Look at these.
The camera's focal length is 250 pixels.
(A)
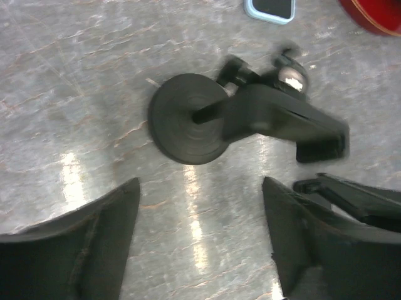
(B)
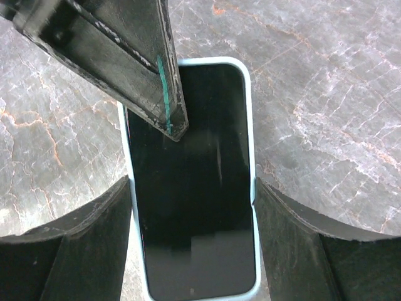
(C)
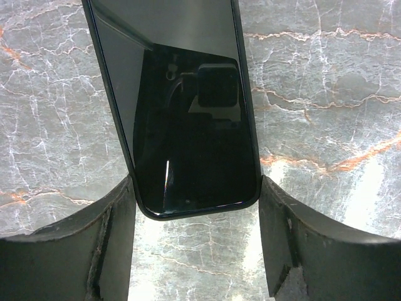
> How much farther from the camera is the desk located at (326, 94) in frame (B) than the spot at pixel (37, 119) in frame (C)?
0.098m
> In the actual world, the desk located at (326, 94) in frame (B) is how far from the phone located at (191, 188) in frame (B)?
Approx. 0.183m
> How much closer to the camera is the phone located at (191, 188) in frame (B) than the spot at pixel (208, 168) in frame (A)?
0.177m
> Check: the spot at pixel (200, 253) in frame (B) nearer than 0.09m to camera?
No
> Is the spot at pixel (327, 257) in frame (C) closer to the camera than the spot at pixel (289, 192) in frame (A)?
Yes
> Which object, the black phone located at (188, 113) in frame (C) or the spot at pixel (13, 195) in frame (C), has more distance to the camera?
The spot at pixel (13, 195) in frame (C)
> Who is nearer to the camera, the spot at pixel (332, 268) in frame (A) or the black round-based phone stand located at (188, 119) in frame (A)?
The spot at pixel (332, 268) in frame (A)
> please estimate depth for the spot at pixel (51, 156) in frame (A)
Approx. 0.258m
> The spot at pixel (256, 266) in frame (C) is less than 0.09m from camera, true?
No
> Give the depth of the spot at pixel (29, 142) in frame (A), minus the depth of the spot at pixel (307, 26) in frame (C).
0.120m
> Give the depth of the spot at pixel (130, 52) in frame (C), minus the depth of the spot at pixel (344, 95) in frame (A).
-0.279m
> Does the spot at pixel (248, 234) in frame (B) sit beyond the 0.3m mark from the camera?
No
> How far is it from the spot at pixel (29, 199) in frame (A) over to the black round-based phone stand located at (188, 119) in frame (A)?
Approx. 0.189m
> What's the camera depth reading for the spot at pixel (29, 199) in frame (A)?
Approx. 0.252m
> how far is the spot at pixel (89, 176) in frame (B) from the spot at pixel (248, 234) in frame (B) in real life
Approx. 0.192m
